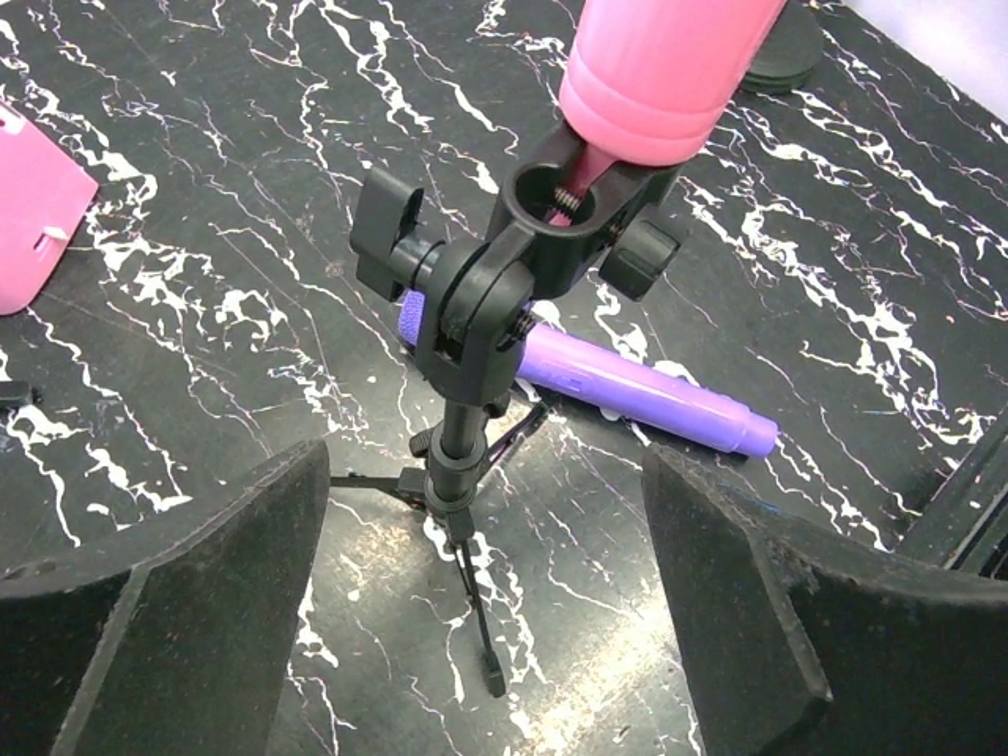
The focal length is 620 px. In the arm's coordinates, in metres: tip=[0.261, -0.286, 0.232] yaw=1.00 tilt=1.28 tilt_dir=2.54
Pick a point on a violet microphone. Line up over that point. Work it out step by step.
Violet microphone: at (561, 363)
Where the gripper would land: (447, 564)
Gap right in the picture ≈ 0.060 m
Gap up in the picture ≈ 0.110 m
Picture right, in the arm's axes = (cos(yaw), sin(yaw)) = (cos(1.00), sin(1.00)) = (0.540, 0.841)
Picture up, in the arm's axes = (-sin(yaw), cos(yaw)) = (-0.841, 0.540)
Move = gap right * picture right + gap up * picture up = 0.060 * (0.540, 0.841) + 0.110 * (-0.841, 0.540) = (-0.060, 0.110) m
Target = tip + move = (0.261, -0.286) + (-0.060, 0.110) = (0.201, -0.176) m
Distance to move = sqrt((-0.060)^2 + 0.110^2) = 0.125 m
Lined up to begin with (within 0.02 m)? 0.125 >= 0.02, so no
